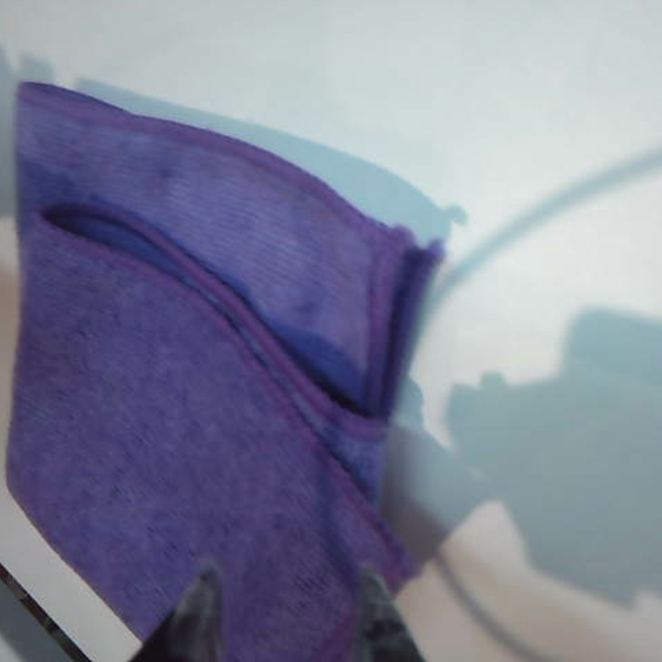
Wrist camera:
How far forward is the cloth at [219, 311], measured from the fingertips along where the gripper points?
Approximately 8.6 centimeters.

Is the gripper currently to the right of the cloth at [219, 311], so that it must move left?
Yes.

